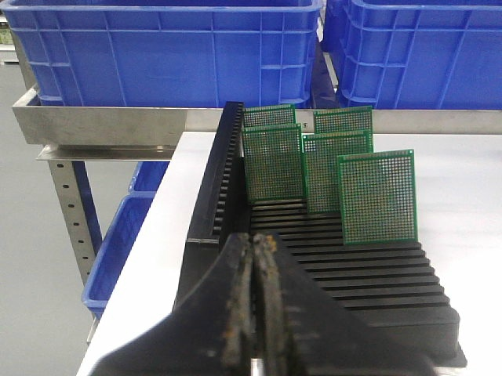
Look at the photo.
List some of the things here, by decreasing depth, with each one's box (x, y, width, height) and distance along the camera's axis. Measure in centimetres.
- blue plastic crate: [82, 194, 71, 125], 89.6 cm
- blue plastic crate: [0, 0, 322, 107], 53.5 cm
- blue plastic crate: [323, 0, 179, 110], 52.9 cm
- black slotted rack: [178, 103, 288, 264], 28.1 cm

